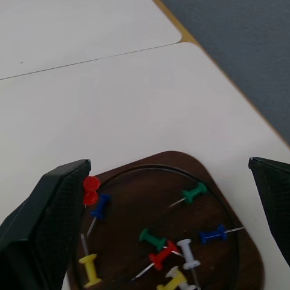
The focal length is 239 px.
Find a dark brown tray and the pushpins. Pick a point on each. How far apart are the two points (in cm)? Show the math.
Dark brown tray: at (221, 253), depth ≈ 18.6 cm
Pushpins: at (161, 247), depth ≈ 18.5 cm
Gap in the image plane ≈ 4.8 cm
Depth gap = 18.6 − 18.5 = 0.1 cm
Total distance = √(gap in the image plane² + depth gap²) = √(4.8² + 0.1²) = 4.8 cm
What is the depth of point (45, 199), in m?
0.065
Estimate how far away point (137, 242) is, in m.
0.189
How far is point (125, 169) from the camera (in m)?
0.224
